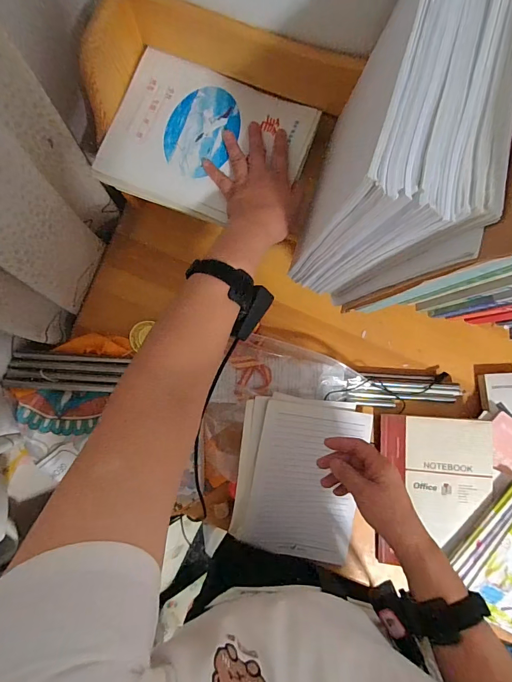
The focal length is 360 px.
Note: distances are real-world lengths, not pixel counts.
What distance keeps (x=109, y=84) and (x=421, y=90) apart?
398mm

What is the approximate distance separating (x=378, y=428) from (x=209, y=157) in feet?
1.649

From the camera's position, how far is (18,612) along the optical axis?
0.161 meters

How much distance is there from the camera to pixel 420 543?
0.384 m

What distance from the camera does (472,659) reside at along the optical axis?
0.338 m

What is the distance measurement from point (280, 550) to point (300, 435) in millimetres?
194

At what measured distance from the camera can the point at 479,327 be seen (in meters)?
0.651

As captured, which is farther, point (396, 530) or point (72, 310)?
point (72, 310)

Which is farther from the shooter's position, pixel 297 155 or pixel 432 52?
pixel 297 155

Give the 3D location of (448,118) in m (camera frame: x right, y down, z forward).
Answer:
(0.129, -0.149, 0.245)

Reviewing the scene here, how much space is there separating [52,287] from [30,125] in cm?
20.4

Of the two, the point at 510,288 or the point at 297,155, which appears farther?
the point at 297,155

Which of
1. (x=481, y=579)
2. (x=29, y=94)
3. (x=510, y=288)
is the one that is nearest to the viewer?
(x=510, y=288)

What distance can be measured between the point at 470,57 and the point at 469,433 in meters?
0.525

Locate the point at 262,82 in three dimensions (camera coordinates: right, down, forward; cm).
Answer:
(0.9, -35.1, 49.5)

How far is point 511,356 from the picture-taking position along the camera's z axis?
661mm

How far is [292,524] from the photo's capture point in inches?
23.76

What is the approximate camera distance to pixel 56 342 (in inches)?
24.51

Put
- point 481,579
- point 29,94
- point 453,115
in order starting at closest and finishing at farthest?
point 453,115, point 29,94, point 481,579

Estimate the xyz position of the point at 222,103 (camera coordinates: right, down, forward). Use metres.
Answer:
(-0.046, -0.326, 0.499)

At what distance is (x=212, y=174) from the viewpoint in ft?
1.586

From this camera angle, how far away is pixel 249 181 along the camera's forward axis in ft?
1.516

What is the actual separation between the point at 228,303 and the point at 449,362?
1.523ft
